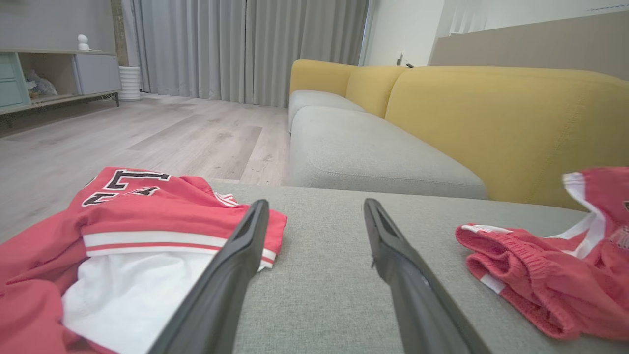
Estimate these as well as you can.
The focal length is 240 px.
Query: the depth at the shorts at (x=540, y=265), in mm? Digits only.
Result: 200
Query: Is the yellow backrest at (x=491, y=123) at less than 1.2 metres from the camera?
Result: yep
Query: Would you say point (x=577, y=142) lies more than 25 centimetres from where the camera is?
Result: yep
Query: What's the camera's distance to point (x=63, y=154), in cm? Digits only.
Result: 124.6
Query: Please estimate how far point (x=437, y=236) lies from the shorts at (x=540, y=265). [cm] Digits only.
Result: 12.2
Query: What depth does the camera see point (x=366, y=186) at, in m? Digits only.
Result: 0.652
